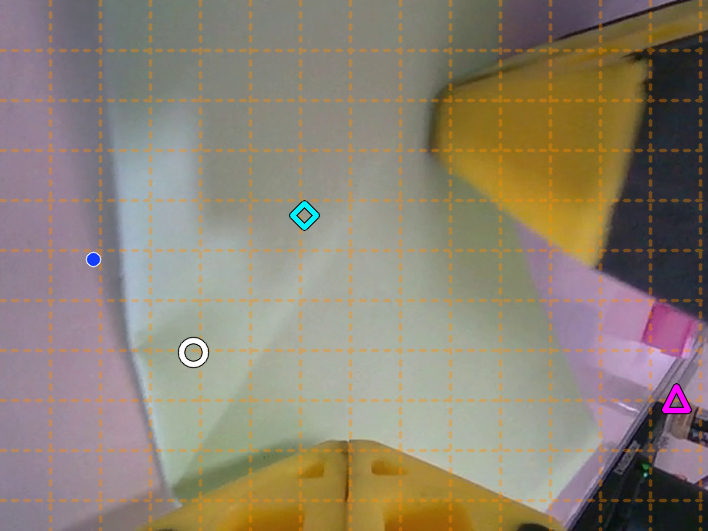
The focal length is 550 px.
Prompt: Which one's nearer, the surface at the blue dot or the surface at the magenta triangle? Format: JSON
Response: {"estimate": "surface at the blue dot"}

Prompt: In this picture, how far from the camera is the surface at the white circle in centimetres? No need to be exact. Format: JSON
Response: {"estimate_cm": 8}

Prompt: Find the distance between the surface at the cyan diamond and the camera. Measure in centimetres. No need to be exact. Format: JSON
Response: {"estimate_cm": 9}

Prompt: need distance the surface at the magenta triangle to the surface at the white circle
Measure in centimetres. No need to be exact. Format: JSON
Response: {"estimate_cm": 60}

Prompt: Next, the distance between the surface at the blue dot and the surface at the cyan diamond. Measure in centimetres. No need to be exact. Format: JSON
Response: {"estimate_cm": 4}

